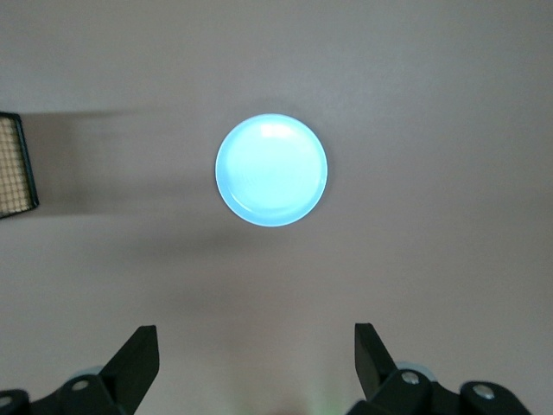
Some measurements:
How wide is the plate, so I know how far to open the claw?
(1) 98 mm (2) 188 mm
(2) 188 mm

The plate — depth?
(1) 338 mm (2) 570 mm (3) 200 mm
(2) 570 mm

